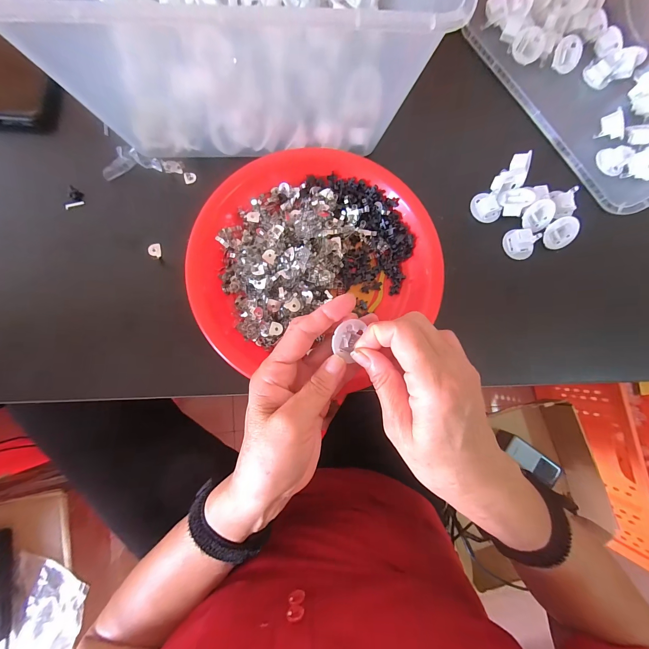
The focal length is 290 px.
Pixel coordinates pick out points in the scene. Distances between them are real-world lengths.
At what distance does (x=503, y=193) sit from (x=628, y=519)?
1038mm

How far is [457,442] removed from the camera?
16.7cm

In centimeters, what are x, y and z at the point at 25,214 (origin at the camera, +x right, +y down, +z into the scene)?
(-31.0, -11.4, 30.1)

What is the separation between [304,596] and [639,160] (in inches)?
20.82

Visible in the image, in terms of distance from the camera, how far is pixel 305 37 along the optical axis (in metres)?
0.262

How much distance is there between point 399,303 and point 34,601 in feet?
2.322

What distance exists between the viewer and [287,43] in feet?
0.863

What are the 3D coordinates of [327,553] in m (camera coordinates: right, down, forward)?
(0.002, 0.200, 0.254)

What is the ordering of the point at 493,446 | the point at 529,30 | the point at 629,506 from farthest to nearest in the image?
the point at 629,506 > the point at 529,30 > the point at 493,446

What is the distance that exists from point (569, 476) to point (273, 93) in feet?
2.958

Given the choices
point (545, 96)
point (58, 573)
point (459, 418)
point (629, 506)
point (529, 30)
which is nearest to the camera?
point (459, 418)

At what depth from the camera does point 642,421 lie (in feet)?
3.424

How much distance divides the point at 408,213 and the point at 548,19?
0.960 feet

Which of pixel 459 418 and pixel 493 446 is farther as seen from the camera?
pixel 493 446

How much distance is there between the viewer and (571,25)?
13.25 inches

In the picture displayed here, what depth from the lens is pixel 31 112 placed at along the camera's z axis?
0.287 metres

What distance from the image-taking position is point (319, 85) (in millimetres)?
279

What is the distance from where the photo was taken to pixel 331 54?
0.270 metres

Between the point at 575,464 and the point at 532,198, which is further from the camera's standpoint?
the point at 575,464

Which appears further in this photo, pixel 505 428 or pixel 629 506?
pixel 629 506

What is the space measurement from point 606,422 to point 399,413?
39.28 inches

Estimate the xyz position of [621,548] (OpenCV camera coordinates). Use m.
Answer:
(0.837, 0.630, 0.820)

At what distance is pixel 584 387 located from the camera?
862mm
